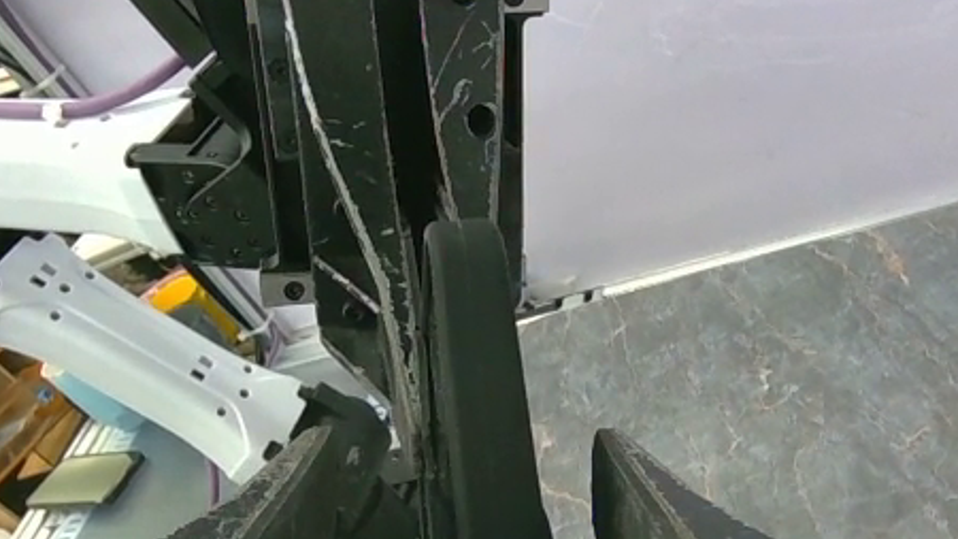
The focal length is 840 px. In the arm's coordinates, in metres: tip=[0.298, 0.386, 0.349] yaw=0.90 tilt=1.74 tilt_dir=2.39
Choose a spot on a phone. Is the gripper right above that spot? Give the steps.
Phone: at (486, 437)
Where the gripper would land: below the picture
Gap right in the picture ≈ 0.013 m
Gap up in the picture ≈ -0.021 m, ignoring height (the point only appears above the landing spot because of the viewpoint)
Picture right, in the arm's axes = (cos(yaw), sin(yaw)) = (cos(0.90), sin(0.90)) = (0.622, 0.783)
Picture up, in the arm's axes = (-sin(yaw), cos(yaw)) = (-0.783, 0.622)
Move = gap right * picture right + gap up * picture up = 0.013 * (0.622, 0.783) + (-0.021) * (-0.783, 0.622) = (0.025, -0.003) m
New position = tip + move = (0.298, 0.386) + (0.025, -0.003) = (0.323, 0.383) m
Length of the move = sqrt(0.025^2 + (-0.003)^2) = 0.025 m
Lined up (within 0.02 m)? 0.025 >= 0.02, so no
